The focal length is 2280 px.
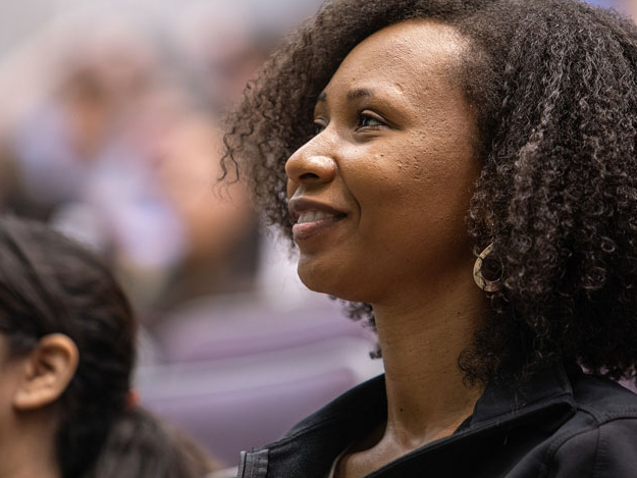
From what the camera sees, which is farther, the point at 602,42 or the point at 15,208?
the point at 15,208

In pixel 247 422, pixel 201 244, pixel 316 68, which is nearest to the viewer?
pixel 316 68

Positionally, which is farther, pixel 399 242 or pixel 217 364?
pixel 217 364

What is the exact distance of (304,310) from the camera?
21.4 ft

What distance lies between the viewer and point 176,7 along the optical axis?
1124 centimetres

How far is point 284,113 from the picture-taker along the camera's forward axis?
3305 millimetres

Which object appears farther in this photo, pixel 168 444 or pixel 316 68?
pixel 168 444

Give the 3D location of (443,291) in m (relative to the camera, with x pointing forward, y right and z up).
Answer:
(2.74, 0.15, -0.06)

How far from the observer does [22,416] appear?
3.99 m

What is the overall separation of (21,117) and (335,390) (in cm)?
489

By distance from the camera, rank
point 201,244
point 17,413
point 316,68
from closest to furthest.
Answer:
point 316,68 → point 17,413 → point 201,244

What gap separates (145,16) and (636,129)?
8.32 meters

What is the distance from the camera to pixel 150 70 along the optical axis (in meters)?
9.46

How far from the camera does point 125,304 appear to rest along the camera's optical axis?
423cm

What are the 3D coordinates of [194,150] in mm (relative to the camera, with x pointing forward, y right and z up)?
(8155, -446, 318)

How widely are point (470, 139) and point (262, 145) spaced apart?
73 centimetres

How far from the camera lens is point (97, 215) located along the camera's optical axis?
26.6 feet

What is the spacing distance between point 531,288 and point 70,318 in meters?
1.75

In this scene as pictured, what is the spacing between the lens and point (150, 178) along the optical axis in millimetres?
8297

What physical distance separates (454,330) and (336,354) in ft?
7.62

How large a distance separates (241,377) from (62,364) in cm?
131

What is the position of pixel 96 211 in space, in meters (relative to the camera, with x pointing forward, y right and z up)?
(8.20, -0.80, 0.10)

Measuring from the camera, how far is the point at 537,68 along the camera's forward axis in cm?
264
